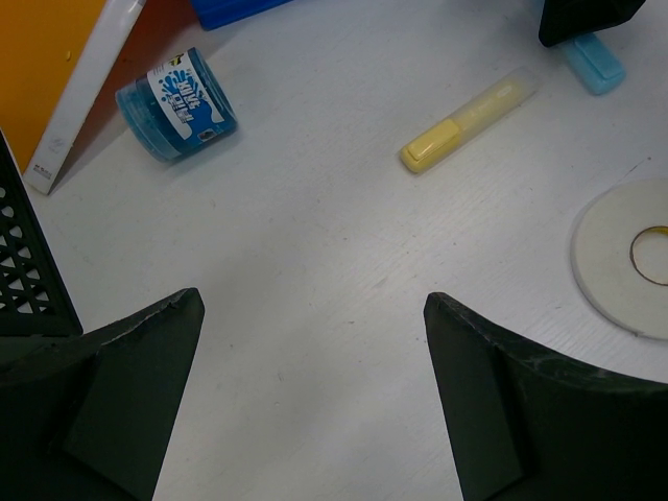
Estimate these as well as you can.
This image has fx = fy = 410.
(1) Suppose a pointer is wrongly resting on the white tape roll instead of the blue jar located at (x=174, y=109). To fix it, should it slide right or left in the picture?
Solution: left
(2) Imagine arms parked at each side of the frame. Which arm, right or left, would need to stretch more to reach the blue jar?
Solution: right
(3) If the gripper pulled the white tape roll sideways toward itself, which way would the white tape roll slide, right or left, from the camera's view?
Solution: left
